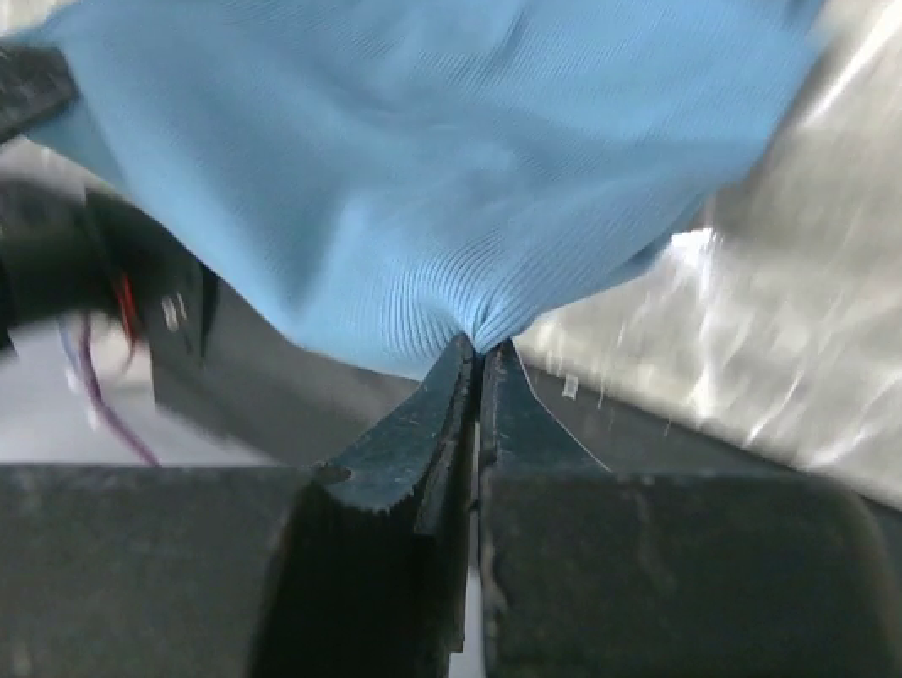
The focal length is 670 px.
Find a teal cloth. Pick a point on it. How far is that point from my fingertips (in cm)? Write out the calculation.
Where the fingertips would meet: pixel (482, 355), depth: about 14.9 cm
Teal cloth: pixel (431, 107), depth: about 23.1 cm
Ahead = object depth - fingertip depth = 23.1 - 14.9 = 8.2 cm
Right of the fingertips: about -2.1 cm
Down from the fingertips: about -7.6 cm
Straight-line distance = sqrt(ahead^2 + right^2 + down^2) = sqrt(8.2^2 + (-2.1)^2 + (-7.6)^2) = 11.4 cm
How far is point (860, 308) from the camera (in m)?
0.219
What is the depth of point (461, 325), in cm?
13.9
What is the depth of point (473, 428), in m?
0.098
